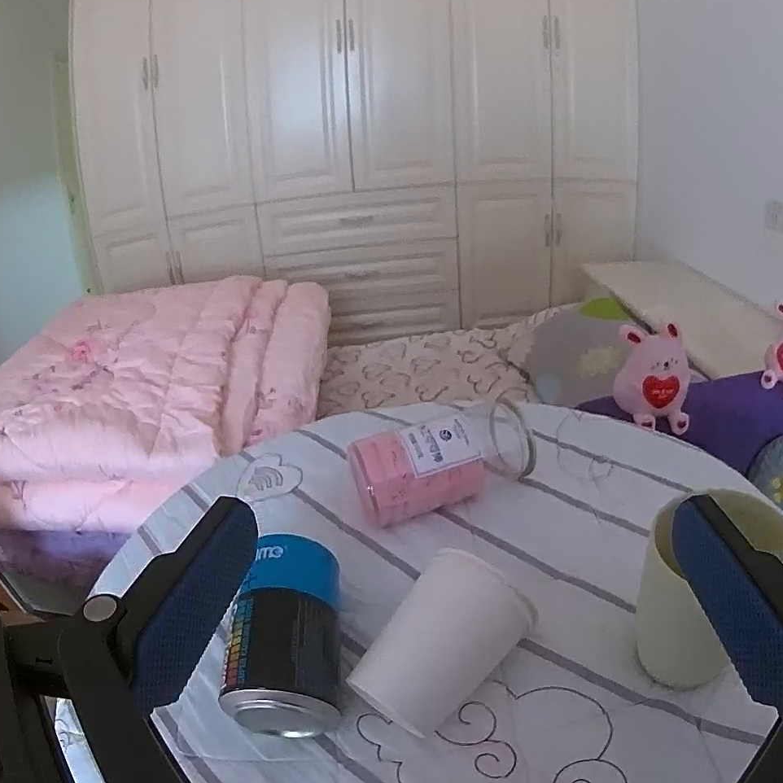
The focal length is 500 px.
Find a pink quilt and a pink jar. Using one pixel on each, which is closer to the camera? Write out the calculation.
Pink quilt: at (135, 391), depth: about 86.2 cm
Pink jar: at (411, 472), depth: about 34.0 cm
Depths: 34.0 < 86.2
Closer: pink jar
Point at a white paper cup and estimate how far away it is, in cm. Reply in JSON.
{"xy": [461, 618], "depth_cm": 22.6}
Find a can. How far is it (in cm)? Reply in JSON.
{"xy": [284, 648], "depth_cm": 20.6}
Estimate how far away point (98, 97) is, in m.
1.43
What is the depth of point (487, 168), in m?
1.87
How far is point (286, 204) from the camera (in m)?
1.80
